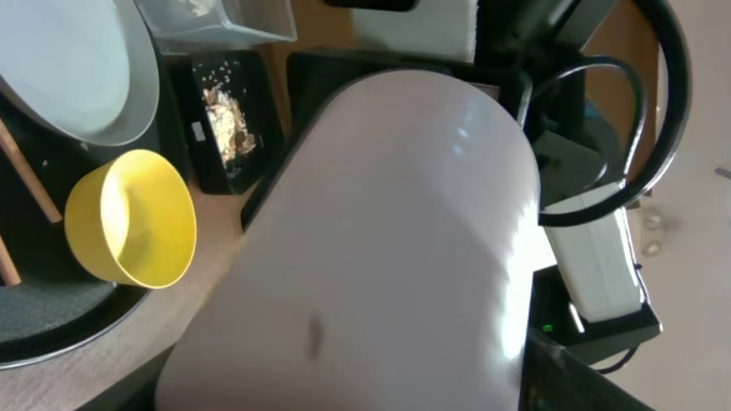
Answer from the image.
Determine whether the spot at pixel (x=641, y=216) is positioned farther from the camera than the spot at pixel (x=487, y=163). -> Yep.
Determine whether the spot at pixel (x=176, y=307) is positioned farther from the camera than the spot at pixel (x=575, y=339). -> Yep.
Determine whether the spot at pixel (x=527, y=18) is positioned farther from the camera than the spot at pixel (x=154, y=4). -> Nope.
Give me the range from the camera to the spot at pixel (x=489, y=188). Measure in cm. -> 8.1
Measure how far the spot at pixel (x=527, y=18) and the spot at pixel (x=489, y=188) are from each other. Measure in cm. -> 15.1
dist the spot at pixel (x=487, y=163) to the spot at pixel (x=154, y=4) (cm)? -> 48.1
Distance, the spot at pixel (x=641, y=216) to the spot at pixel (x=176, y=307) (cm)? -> 269.8
